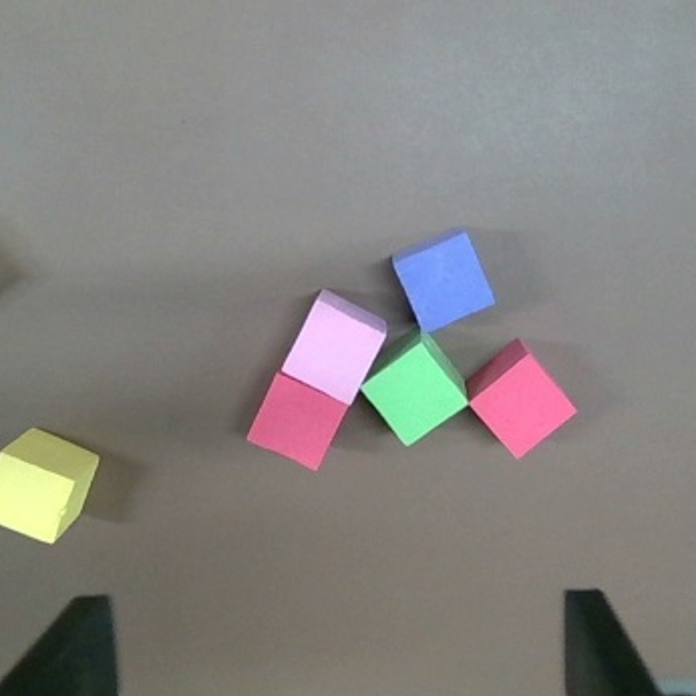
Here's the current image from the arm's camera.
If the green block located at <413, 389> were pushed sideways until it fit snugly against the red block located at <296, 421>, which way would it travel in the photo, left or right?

left

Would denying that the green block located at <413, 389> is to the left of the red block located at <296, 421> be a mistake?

no

